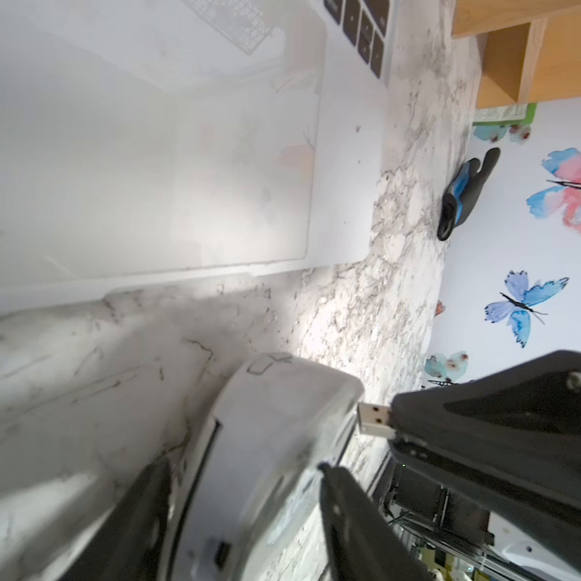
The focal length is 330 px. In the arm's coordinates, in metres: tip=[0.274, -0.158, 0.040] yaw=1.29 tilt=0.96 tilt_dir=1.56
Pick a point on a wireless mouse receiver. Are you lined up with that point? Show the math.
Wireless mouse receiver: pixel (377, 419)
Spot straight below the gripper: (244, 480)
Error right in the picture ~ 0.031 m
Error up in the picture ~ 0.013 m
Picture right, in the arm's axes = (cos(yaw), sin(yaw)) = (cos(1.29), sin(1.29)) = (0.277, 0.961)
Picture up, in the arm's axes = (-sin(yaw), cos(yaw)) = (-0.961, 0.277)
Move = error right * picture right + error up * picture up = 0.031 * (0.277, 0.961) + 0.013 * (-0.961, 0.277) = (-0.004, 0.033) m
Goal = tip + move = (0.274, -0.158) + (-0.004, 0.033) = (0.270, -0.125) m
Distance to move = sqrt((-0.004)**2 + 0.033**2) = 0.033 m
Lined up (within 0.02 m)? 0.033 >= 0.02, so no
